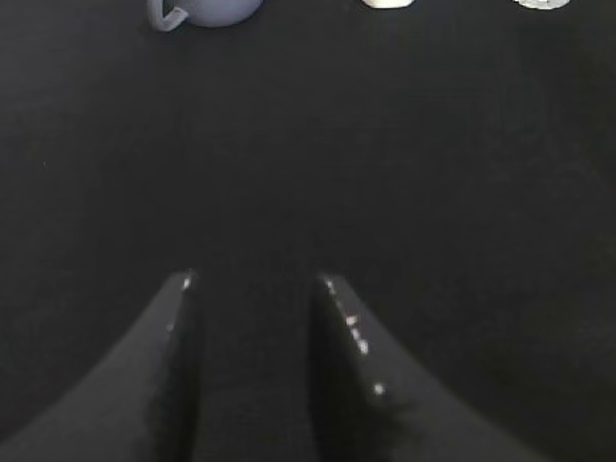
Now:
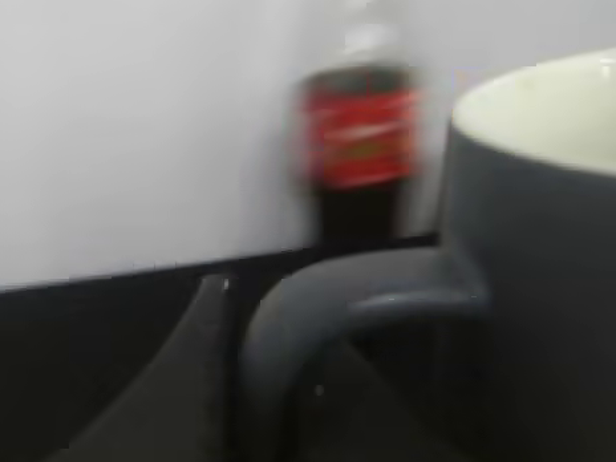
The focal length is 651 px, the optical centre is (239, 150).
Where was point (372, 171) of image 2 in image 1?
out of view
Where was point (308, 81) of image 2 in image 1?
out of view
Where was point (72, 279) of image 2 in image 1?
out of view
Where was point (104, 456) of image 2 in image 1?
on the gripper
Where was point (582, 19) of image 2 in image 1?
out of view
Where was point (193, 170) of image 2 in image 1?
out of view
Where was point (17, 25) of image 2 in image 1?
out of view
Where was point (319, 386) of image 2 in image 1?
on the gripper
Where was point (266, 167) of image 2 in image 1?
out of view
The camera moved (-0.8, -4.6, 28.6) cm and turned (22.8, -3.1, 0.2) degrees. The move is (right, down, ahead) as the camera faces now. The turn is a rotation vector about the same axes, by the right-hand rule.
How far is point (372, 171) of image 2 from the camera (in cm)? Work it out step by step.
In image 1: out of view, so can't triangulate
Estimated depth ≈ 31.2 cm
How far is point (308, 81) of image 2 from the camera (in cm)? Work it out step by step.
In image 1: out of view, so can't triangulate
Estimated depth ≈ 30.1 cm
